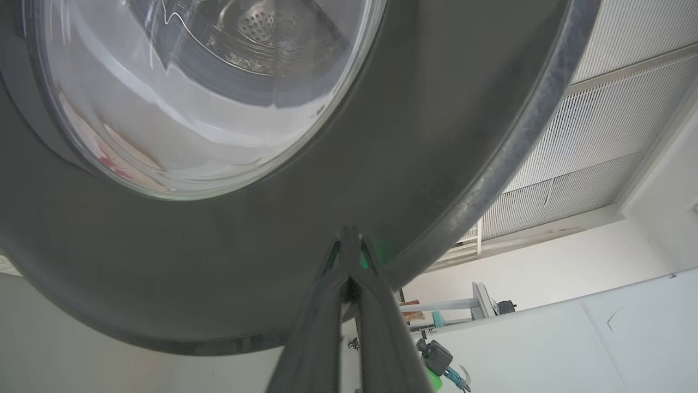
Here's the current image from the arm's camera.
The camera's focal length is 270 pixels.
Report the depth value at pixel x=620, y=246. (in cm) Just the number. 226.6
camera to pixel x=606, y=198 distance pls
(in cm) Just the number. 254.0
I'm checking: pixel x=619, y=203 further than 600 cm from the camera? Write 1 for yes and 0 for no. 0
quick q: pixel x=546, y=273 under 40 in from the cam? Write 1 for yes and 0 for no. 0
